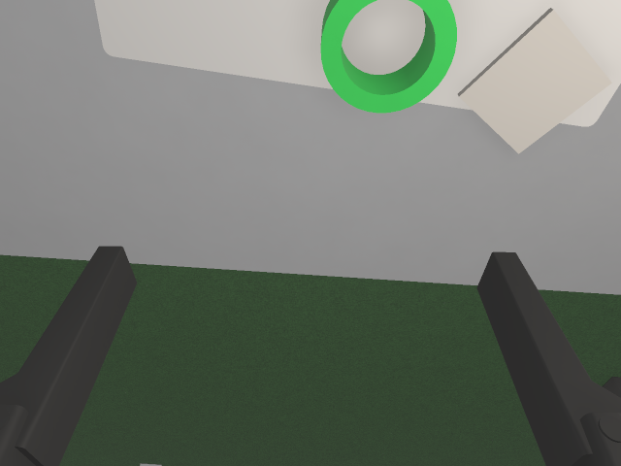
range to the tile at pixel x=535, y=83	39.4 centimeters
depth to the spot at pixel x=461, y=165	46.3 centimeters
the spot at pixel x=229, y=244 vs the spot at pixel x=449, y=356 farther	the spot at pixel x=449, y=356
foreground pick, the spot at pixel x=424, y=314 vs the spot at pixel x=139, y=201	the spot at pixel x=139, y=201
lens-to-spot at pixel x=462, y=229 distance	52.4 centimeters
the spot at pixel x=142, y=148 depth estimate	46.5 centimeters
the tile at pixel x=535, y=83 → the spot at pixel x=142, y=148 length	41.0 centimeters
